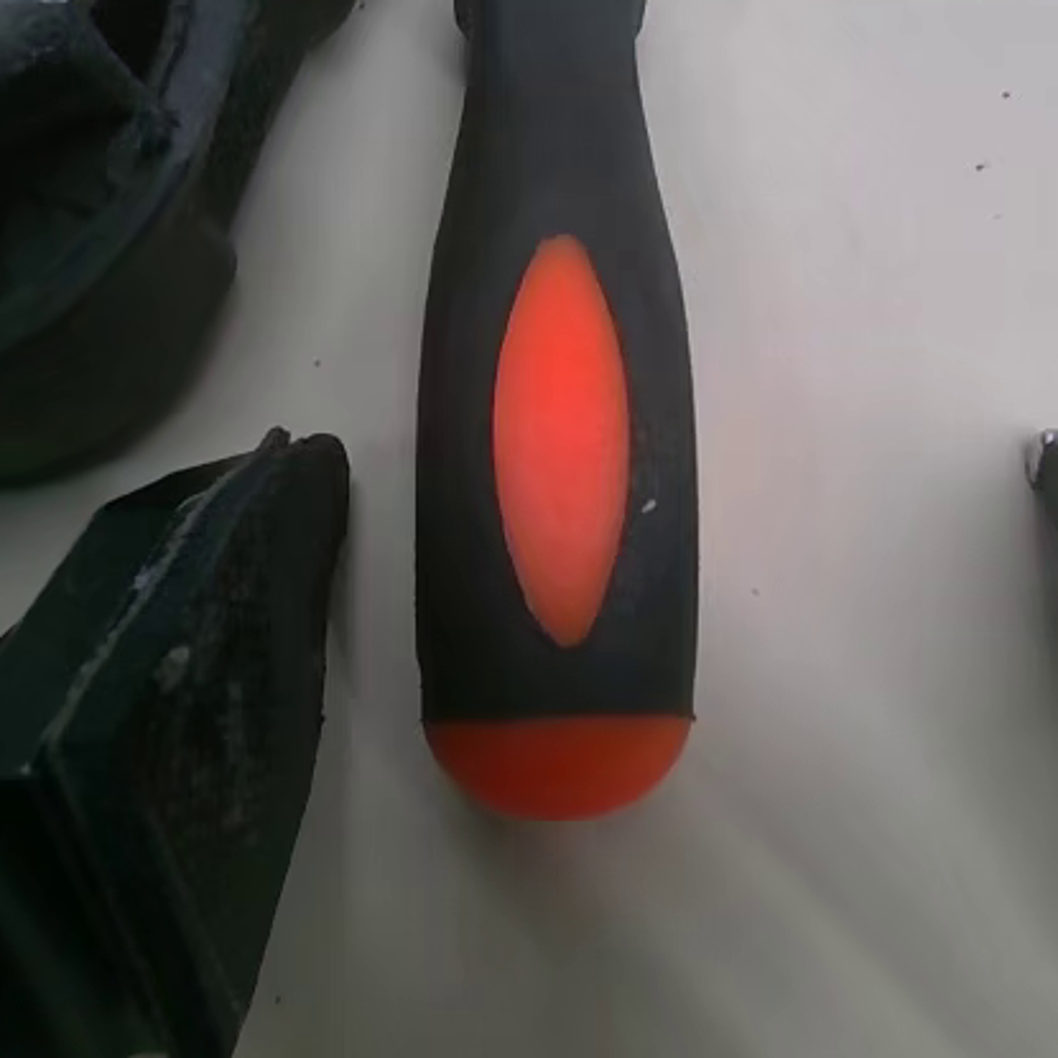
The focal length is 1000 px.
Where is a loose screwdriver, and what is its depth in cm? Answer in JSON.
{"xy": [549, 355], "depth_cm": 8.4}
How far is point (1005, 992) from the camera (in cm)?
8.8
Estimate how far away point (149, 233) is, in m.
0.081
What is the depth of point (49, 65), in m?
0.077
